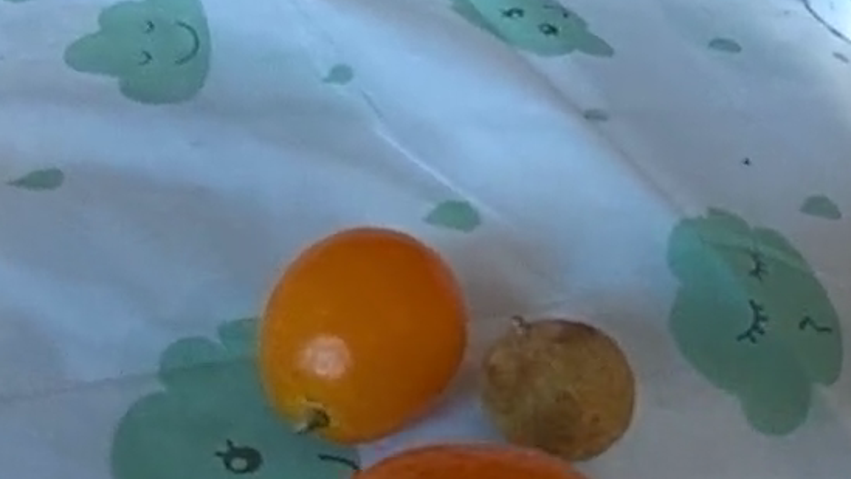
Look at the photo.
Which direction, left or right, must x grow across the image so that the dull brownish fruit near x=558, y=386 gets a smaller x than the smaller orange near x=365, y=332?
left
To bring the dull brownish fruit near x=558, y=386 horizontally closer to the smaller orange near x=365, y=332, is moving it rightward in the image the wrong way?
yes
